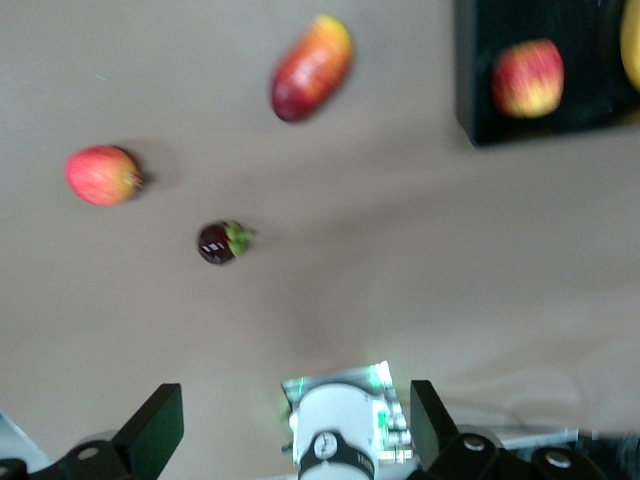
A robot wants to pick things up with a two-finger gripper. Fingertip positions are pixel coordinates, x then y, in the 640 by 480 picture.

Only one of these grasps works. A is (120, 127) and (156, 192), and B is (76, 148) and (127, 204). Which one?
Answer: B

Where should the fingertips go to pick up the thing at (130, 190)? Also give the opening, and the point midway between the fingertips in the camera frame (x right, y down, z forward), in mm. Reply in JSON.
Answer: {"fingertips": [[81, 143], [126, 205]], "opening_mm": 90, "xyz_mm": [-282, -89, 498]}

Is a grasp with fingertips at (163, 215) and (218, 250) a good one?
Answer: No

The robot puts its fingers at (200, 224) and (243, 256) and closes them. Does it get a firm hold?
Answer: Yes

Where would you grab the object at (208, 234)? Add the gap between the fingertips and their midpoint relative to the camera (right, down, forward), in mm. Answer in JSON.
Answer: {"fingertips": [[196, 225], [247, 255]], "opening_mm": 82, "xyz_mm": [-141, -5, 544]}

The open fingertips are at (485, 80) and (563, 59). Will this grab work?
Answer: Yes

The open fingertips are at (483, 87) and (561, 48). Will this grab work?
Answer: Yes

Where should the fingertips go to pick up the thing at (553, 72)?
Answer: [[484, 93], [565, 66]]

